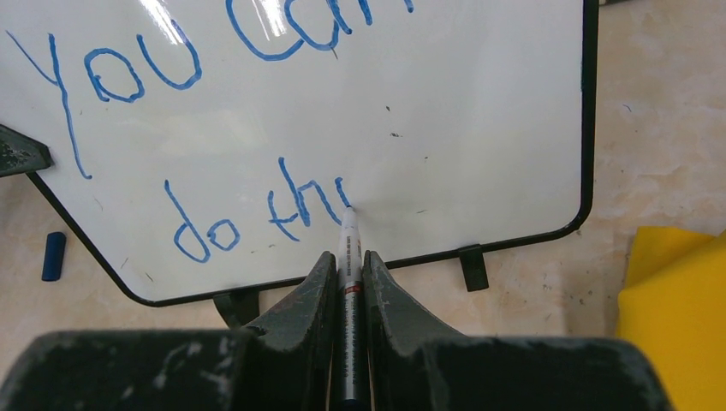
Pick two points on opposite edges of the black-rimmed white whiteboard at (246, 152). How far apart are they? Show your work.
Actual size ≈ 28.9 cm
Edge pixels: (50, 152), (592, 152)
Size in pixels = 592 − 50 = 542 px
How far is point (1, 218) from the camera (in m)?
0.355
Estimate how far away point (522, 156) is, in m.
0.183
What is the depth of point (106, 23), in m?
0.167
